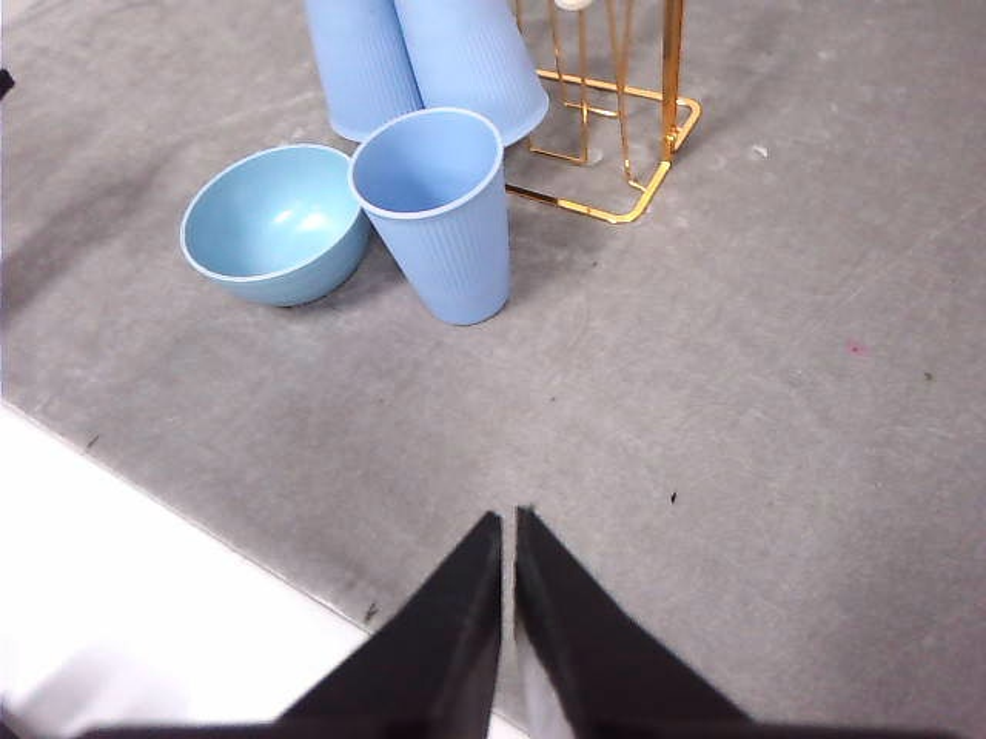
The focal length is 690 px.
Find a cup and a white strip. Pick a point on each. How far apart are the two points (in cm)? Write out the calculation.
Cup: pixel (439, 213), depth ≈ 33.5 cm
White strip: pixel (140, 602), depth ≈ 36.7 cm
Gap in the image plane ≈ 25.5 cm
Depth gap = 36.7 − 33.5 = 3.2 cm
Total distance = √(gap in the image plane² + depth gap²) = √(25.5² + 3.2²) = 25.7 cm
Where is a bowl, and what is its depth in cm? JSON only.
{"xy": [275, 224], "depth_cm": 48.8}
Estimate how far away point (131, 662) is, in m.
0.350
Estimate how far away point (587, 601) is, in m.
0.088
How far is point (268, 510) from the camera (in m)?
0.384
